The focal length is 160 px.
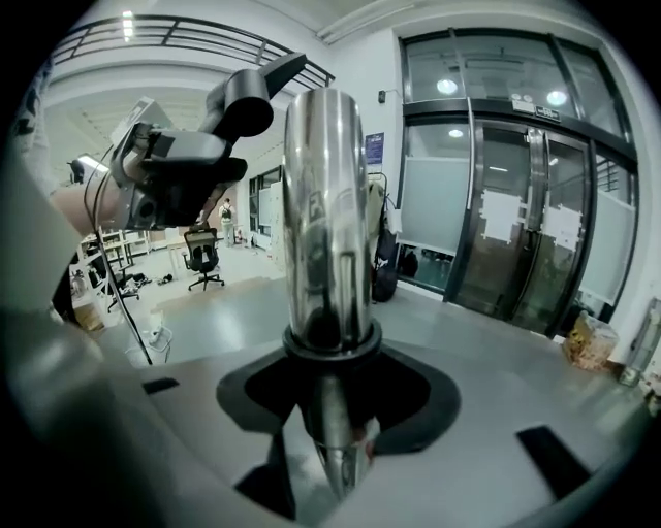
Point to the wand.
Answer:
[327, 207]

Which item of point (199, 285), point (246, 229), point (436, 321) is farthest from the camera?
point (246, 229)

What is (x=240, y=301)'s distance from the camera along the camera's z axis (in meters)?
1.75

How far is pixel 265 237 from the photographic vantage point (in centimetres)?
500.1

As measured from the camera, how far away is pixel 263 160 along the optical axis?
3869 millimetres

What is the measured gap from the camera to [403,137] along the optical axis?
1.76 metres

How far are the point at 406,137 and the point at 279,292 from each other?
9.392 ft

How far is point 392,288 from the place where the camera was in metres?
1.83

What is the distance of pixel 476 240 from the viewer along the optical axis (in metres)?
1.52

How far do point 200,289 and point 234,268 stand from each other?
111.3 centimetres

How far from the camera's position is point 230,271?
295.2 cm

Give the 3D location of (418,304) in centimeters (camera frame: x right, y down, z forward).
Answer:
(104.5, 52.2, 180.3)

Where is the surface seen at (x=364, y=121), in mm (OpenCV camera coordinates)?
(405, -2076, 1777)

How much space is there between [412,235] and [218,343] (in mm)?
2609

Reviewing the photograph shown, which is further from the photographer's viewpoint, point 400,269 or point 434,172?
point 400,269

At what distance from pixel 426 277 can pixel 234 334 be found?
8.066 feet

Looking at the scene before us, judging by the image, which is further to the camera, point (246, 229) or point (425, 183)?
point (246, 229)

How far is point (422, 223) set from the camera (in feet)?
6.45
